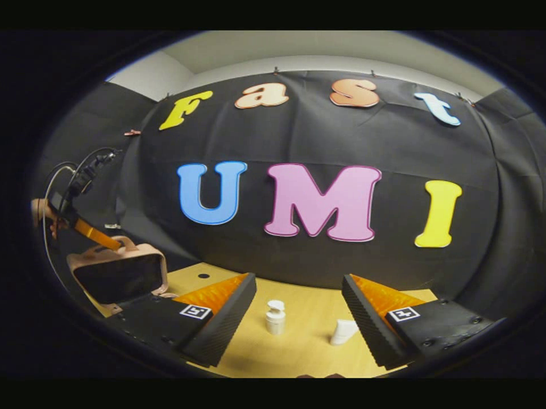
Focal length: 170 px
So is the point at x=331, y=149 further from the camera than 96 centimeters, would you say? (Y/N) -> N.
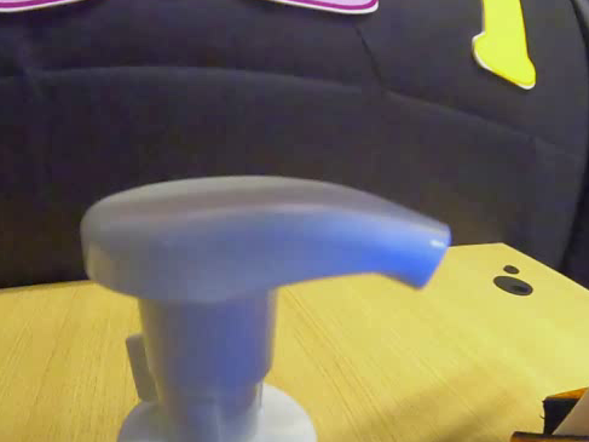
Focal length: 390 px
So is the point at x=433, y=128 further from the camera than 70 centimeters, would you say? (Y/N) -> N.
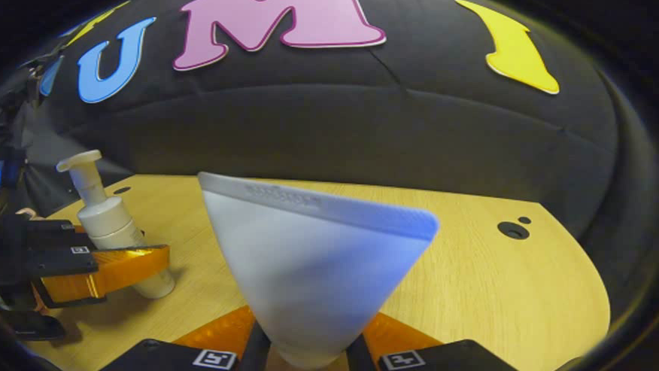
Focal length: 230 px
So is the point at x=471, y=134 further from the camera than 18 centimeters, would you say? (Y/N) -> Y.
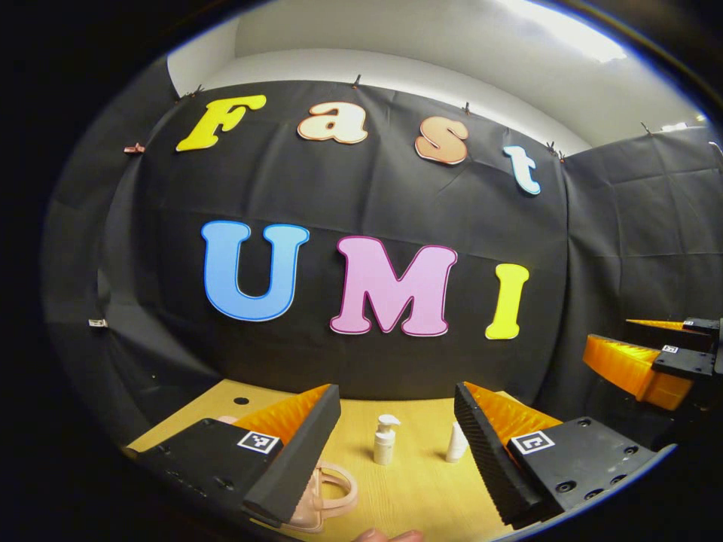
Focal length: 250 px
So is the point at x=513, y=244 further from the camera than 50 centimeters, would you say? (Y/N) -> Y.
